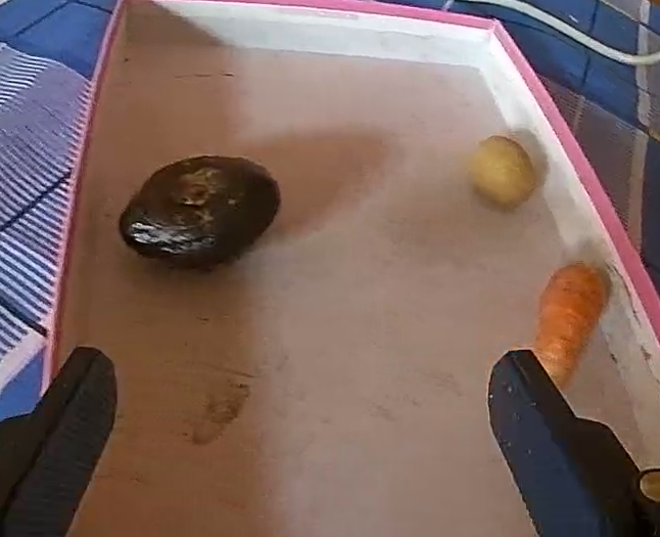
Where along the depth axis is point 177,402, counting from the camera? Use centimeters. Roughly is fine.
About 17 centimeters

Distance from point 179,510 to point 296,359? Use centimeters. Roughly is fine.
About 6 centimeters

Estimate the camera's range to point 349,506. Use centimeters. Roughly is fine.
About 17 centimeters

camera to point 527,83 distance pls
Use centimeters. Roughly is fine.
About 27 centimeters

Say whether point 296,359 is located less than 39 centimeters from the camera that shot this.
Yes

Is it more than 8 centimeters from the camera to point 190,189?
Yes

